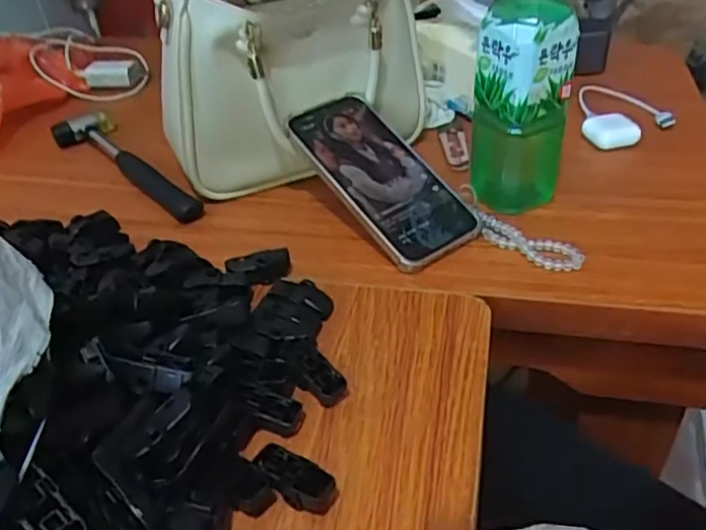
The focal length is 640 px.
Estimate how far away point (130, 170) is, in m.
0.61
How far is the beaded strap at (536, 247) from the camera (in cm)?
49.0
